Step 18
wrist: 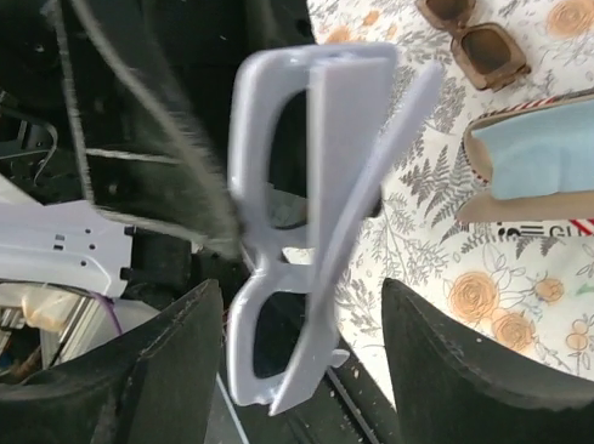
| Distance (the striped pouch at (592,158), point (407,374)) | 28.5 centimetres. |
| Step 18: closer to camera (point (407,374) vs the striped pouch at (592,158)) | Point (407,374). |
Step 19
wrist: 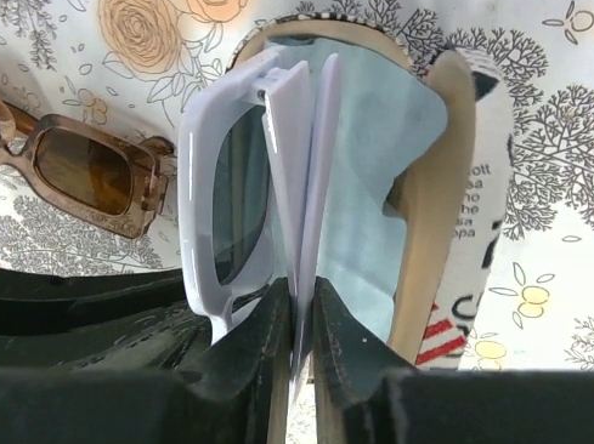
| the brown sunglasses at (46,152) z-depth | 21.6 centimetres. |
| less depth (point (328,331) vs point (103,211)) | Point (328,331). |
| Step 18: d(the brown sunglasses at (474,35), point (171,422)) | 41.6 centimetres. |
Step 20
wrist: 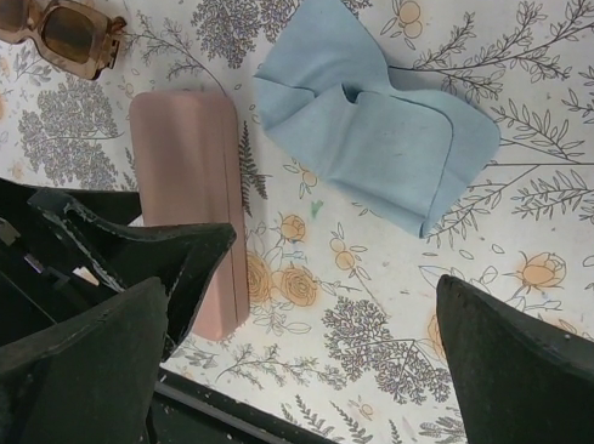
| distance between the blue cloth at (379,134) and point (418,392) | 15.1 centimetres. |
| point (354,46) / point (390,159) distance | 5.9 centimetres. |
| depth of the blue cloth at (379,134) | 24.1 centimetres. |
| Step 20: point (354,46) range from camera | 23.7 centimetres. |
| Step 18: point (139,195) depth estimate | 17.4 centimetres. |
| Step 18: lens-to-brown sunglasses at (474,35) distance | 41.0 centimetres. |
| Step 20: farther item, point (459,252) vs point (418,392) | Point (418,392). |
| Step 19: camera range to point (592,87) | 13.6 centimetres. |
